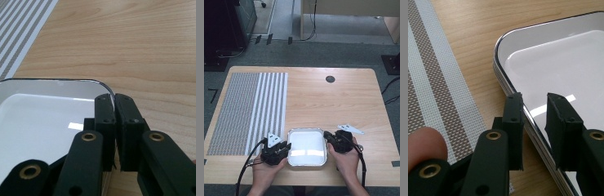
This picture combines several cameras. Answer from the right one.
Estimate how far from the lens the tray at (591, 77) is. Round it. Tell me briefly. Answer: 16 cm, roughly.
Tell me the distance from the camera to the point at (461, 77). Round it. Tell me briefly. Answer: 15 cm.
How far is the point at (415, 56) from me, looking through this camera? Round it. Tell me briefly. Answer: Looks like 15 cm.
